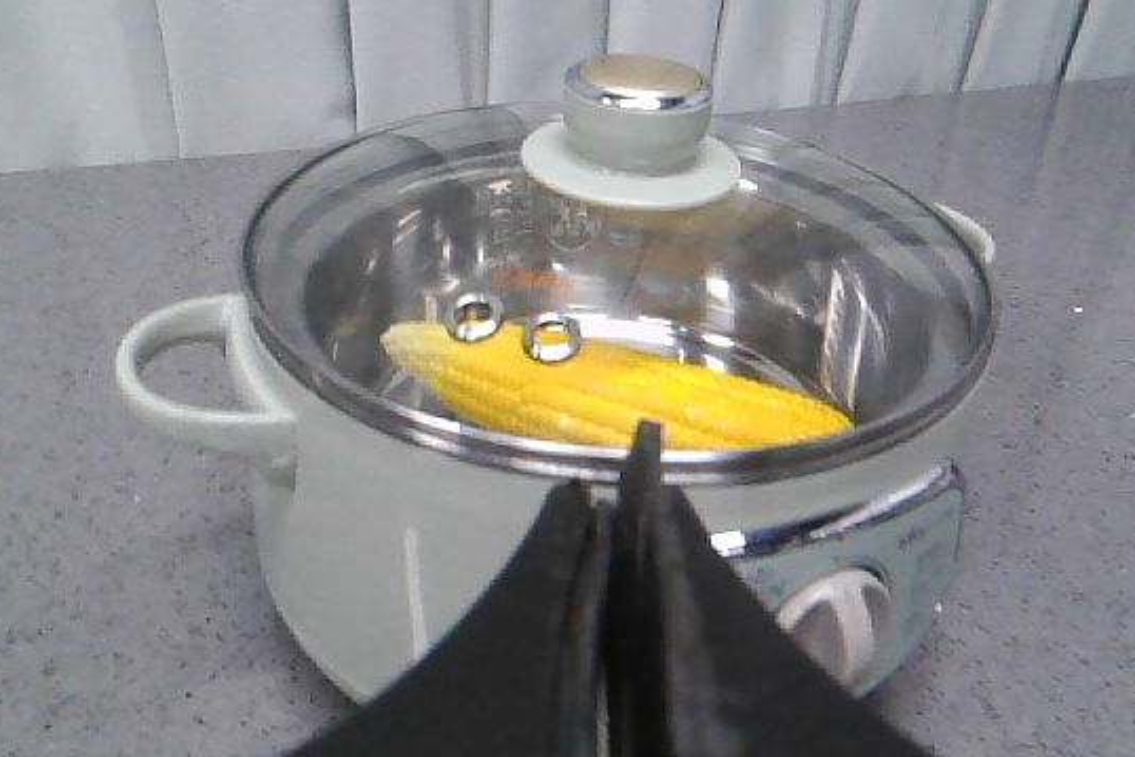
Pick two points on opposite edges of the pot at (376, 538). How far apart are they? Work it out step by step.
True span ~ 24.0 cm
Edges: (119, 384), (984, 373)
Span in the image = sqrt((984 - 119)**2 + (384 - 373)**2) = 865 px
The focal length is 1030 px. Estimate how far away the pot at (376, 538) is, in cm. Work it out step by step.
Depth = focal length * true span / span in the image = 1030 * 24.0 / 865 = 28.6 cm
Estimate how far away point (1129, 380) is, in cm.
54.4
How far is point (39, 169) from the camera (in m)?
0.671
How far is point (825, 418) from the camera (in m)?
0.334
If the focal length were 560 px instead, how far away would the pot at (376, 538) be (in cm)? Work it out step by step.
Depth = focal length * true span / span in the image = 560 * 24.0 / 865 = 15.5 cm
